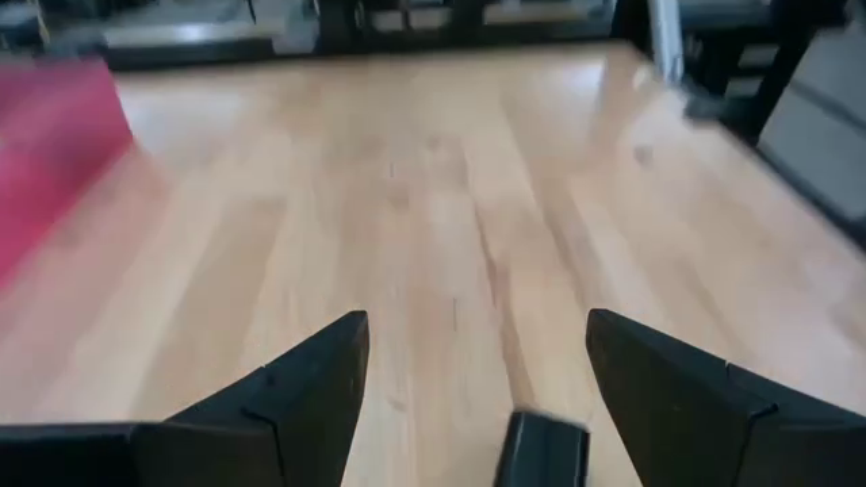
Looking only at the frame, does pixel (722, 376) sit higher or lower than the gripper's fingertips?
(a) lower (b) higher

a

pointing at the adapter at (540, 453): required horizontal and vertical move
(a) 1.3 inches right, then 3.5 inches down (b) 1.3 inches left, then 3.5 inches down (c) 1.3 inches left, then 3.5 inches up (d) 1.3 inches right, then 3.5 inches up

a

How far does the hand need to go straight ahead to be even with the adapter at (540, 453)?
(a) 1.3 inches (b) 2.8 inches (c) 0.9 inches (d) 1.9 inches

d

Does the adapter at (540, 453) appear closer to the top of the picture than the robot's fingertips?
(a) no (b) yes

a

